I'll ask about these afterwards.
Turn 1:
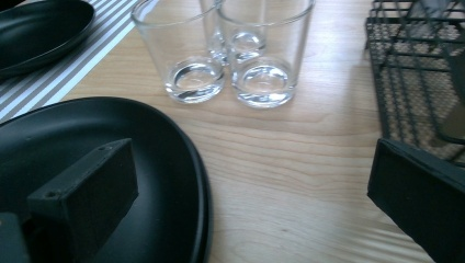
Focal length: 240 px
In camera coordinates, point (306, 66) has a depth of 0.261 m.
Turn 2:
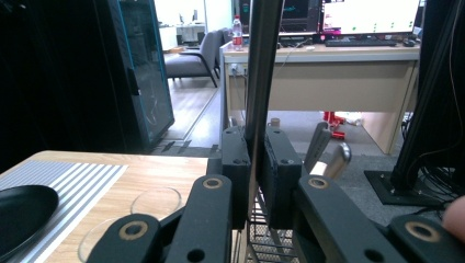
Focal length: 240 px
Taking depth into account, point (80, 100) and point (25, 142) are 0.367 m apart.
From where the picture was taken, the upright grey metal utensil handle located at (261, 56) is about 0.072 m away.
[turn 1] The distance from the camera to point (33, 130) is 0.197 m.
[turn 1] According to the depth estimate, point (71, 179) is 0.061 m from the camera.
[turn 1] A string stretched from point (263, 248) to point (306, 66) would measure 0.194 m.
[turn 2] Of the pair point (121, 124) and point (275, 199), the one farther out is point (121, 124).
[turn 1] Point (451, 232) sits 0.063 m from the camera.
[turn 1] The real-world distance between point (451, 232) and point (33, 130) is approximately 0.262 m.
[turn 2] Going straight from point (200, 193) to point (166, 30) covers 5.035 m.
